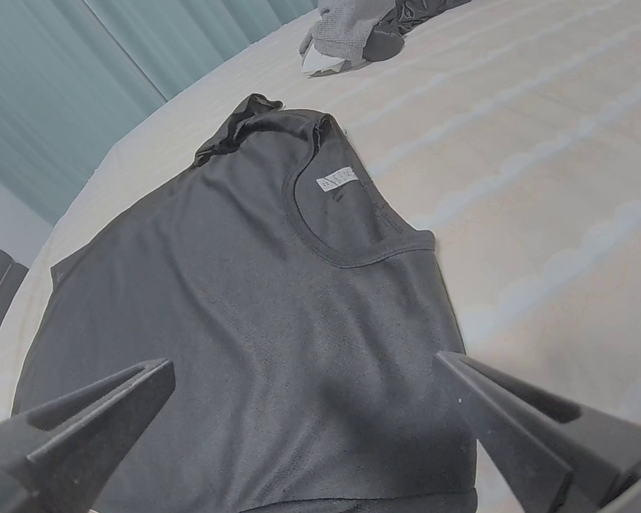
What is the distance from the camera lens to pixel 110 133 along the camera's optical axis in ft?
4.58

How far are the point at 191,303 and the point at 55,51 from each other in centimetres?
191.8

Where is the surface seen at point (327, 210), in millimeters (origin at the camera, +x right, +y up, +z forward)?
(5, 36, 224)

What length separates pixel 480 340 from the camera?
0.436 feet

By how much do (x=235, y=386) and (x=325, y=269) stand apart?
96 mm

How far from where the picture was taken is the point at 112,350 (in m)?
0.24

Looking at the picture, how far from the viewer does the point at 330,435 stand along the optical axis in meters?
0.13

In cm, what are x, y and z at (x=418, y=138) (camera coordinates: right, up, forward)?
(8.7, 10.0, 22.8)

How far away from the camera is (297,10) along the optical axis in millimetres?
1140

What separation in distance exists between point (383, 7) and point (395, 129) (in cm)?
26.7

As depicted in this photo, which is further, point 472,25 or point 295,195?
point 472,25

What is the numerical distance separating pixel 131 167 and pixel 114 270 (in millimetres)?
472

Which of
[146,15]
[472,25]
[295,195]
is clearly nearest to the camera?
[295,195]

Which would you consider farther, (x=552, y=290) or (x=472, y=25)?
(x=472, y=25)

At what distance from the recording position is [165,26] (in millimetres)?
1044

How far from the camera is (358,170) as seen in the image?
0.769ft

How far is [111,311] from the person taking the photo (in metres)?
0.28

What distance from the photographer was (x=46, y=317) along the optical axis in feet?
1.22

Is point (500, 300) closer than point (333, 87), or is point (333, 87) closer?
point (500, 300)

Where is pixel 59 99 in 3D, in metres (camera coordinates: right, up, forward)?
(-1.575, 0.909, 1.126)

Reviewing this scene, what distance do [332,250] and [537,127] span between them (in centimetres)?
18.7

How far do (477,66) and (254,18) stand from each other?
1432 mm

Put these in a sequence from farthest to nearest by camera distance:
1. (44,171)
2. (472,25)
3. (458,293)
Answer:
(44,171) > (472,25) > (458,293)
